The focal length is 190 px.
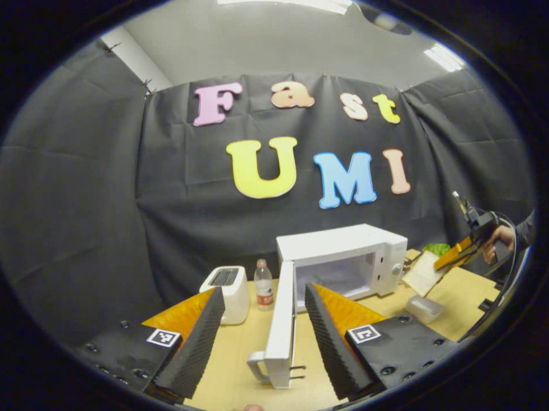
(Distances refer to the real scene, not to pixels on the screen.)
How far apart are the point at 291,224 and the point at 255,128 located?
0.600 meters

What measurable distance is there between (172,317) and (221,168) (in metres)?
0.840

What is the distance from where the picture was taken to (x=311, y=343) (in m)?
0.387

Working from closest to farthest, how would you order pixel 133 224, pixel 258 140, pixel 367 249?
pixel 367 249 < pixel 133 224 < pixel 258 140

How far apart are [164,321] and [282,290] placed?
1.007ft

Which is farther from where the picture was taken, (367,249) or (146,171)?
(146,171)

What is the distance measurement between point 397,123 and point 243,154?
3.828ft

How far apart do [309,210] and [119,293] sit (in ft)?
3.353

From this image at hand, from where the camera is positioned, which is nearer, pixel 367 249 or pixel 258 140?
pixel 367 249

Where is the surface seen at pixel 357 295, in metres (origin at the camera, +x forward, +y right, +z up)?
(0.571, 0.325, -0.387)

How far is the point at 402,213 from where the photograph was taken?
988 millimetres

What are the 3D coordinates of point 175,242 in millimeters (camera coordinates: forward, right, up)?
(793, -486, -207)

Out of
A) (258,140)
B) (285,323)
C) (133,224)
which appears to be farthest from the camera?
(258,140)

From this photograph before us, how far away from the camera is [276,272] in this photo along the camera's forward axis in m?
0.874

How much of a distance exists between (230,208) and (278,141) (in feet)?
1.503

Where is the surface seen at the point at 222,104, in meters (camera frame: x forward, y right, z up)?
(0.872, -0.285, 0.663)

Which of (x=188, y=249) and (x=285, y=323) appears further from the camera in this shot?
(x=188, y=249)

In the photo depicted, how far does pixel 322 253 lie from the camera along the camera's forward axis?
52.1 cm

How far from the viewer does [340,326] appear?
0.241ft

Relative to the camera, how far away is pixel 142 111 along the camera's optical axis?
710 millimetres

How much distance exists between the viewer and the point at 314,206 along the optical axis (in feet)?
3.054

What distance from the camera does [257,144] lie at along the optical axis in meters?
0.874

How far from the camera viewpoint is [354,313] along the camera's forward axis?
8.5 cm
